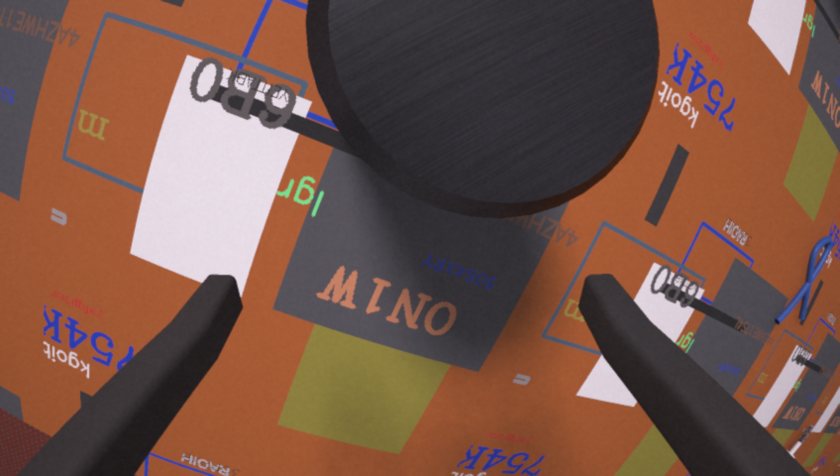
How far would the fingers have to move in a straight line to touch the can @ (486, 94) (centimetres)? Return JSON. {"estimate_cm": 4.7}
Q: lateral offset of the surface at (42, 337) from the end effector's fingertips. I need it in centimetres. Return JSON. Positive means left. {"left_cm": 21.1}
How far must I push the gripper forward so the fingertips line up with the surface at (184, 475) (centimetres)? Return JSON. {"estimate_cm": 4.4}
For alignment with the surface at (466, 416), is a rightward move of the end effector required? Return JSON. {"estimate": true}
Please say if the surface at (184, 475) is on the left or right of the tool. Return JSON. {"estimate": "left"}
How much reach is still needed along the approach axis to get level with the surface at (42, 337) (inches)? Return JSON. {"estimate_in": 2.0}
